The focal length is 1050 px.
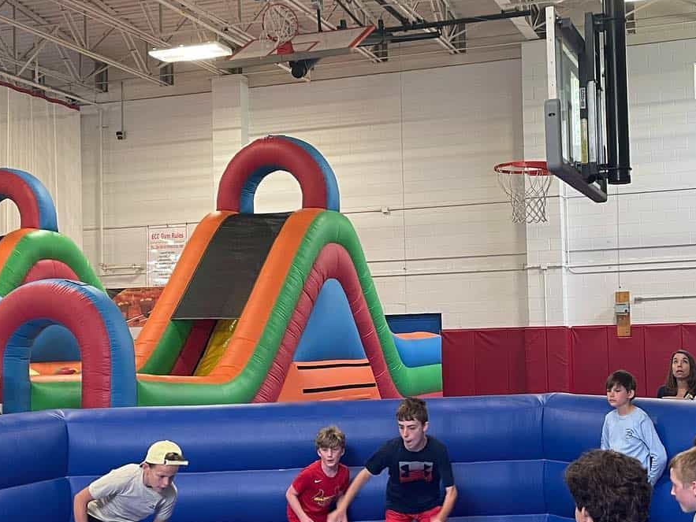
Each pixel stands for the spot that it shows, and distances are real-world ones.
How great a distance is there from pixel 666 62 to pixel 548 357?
4744 millimetres

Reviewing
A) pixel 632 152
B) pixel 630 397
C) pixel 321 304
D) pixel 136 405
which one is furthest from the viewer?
pixel 632 152

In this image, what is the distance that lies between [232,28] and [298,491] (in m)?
11.3

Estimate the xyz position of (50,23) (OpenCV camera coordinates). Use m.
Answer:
(-4.74, -3.80, 17.26)

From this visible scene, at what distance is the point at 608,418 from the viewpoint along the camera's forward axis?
5376 mm

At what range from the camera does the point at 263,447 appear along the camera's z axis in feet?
20.0

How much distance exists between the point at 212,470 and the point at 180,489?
207 mm

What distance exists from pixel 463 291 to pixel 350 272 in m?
6.63

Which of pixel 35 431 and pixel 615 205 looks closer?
pixel 35 431

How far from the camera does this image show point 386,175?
1730cm

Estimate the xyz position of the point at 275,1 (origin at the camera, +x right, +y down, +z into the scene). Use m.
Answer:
(-1.02, -3.70, 15.15)

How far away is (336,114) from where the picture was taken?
17.7 m

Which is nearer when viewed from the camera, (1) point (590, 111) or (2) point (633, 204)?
(1) point (590, 111)

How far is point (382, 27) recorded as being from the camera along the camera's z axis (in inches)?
595

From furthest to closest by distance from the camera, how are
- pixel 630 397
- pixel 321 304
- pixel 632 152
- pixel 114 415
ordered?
pixel 632 152
pixel 321 304
pixel 114 415
pixel 630 397

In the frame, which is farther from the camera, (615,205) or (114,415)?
(615,205)

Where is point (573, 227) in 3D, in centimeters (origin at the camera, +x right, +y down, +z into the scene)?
(342, -50, 1580)

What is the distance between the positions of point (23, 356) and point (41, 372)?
3287 millimetres

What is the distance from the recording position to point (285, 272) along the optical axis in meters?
9.12

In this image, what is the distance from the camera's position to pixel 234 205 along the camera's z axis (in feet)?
35.0

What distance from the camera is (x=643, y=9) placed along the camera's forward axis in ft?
51.0

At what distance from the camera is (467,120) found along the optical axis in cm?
1679

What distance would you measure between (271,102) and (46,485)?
1281 cm
